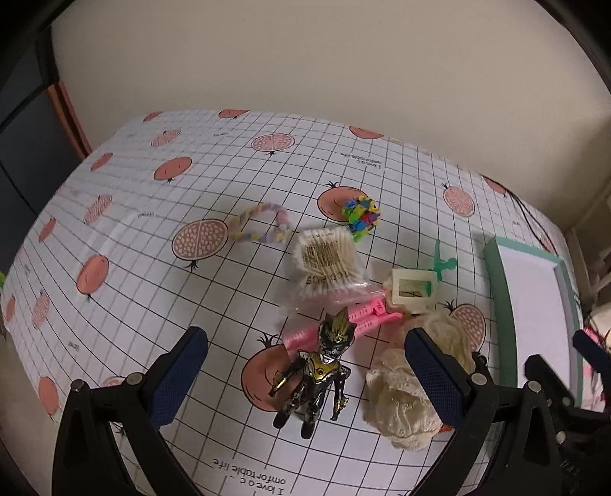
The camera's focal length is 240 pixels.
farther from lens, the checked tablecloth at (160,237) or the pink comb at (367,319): The checked tablecloth.
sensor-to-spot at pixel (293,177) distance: 31.5 cm.
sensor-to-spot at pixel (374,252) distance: 25.6 cm.
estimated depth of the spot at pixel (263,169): 32.4 cm.
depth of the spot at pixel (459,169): 35.5 cm.
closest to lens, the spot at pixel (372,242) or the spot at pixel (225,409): The spot at pixel (225,409).
